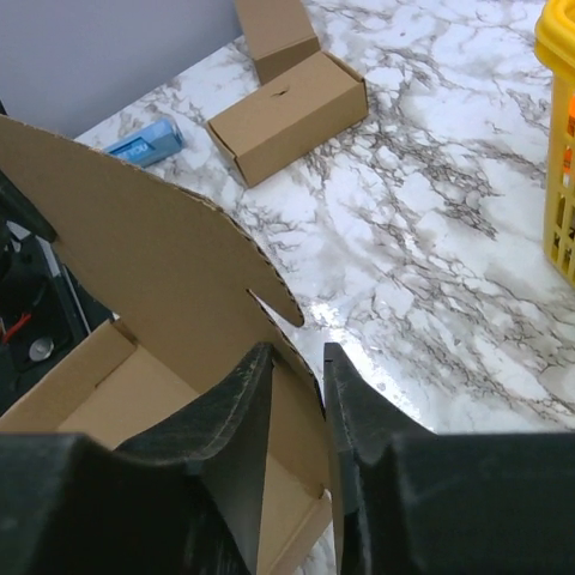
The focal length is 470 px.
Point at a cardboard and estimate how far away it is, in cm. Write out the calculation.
Position in the image: (280, 36)
Edge pixels: (247, 43), (309, 21)
Size in pixels = √((309 − 247)² + (43 − 21)²) = 66 px
True size ≈ 9.1 cm
Depth = focal length × true size / size in pixels = 470 × 9.1 / 66 = 64.8 cm
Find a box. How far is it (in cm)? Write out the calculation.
Position in the image: (318, 98)
Edge pixels: (226, 156), (358, 74)
Size in pixels = √((358 − 226)² + (156 − 74)²) = 155 px
True size ≈ 18.7 cm
Depth = focal length × true size / size in pixels = 470 × 18.7 / 155 = 56.7 cm
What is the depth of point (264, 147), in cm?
54.8
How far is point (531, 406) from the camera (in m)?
0.39
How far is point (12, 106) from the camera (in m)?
0.67
